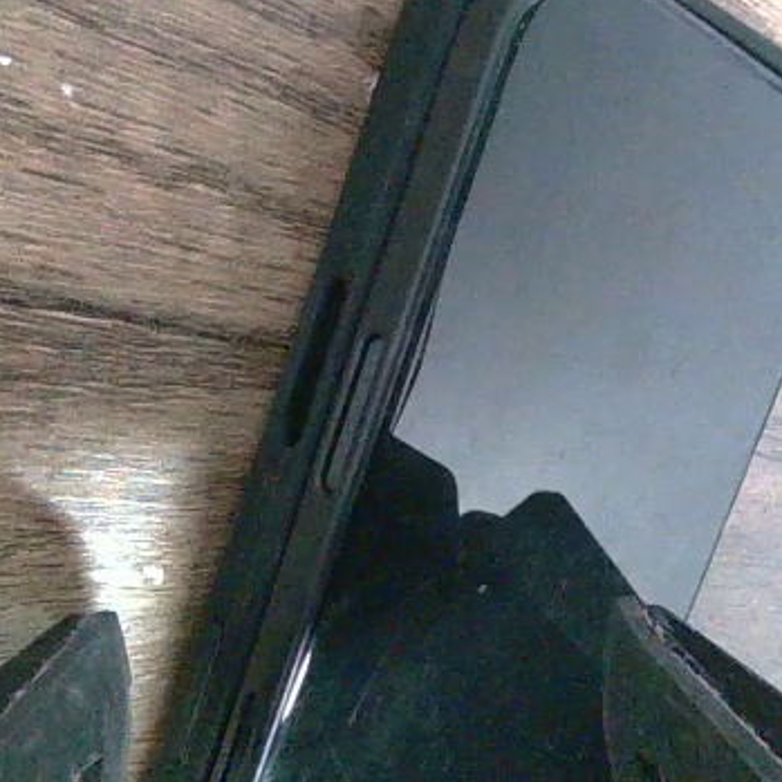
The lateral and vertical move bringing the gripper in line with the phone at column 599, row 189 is 26 mm to the right and 45 mm up.
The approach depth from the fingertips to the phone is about 26 mm.
